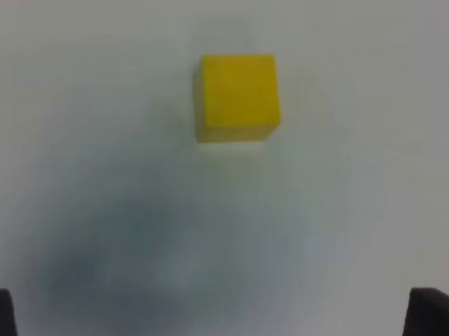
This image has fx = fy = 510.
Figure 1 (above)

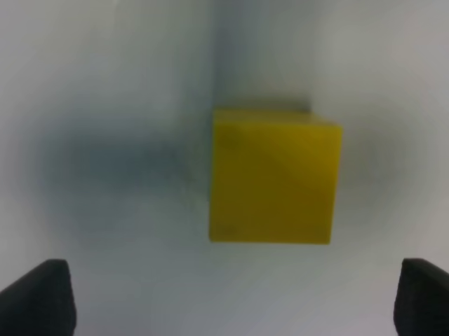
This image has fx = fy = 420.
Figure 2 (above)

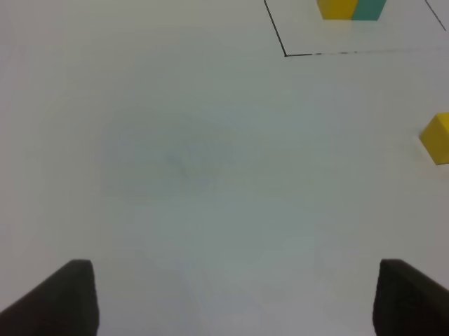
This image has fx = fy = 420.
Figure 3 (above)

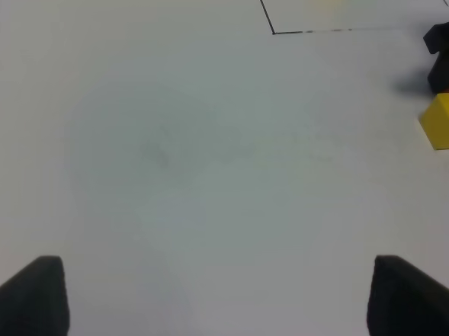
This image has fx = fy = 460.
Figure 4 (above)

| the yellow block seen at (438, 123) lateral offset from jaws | 8.3 in right |
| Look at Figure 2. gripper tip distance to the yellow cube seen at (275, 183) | 1.2 in |
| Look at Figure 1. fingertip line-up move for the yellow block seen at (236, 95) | 0.6 in right, 0.7 in up |
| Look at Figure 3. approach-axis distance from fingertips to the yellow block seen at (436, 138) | 12.1 in |
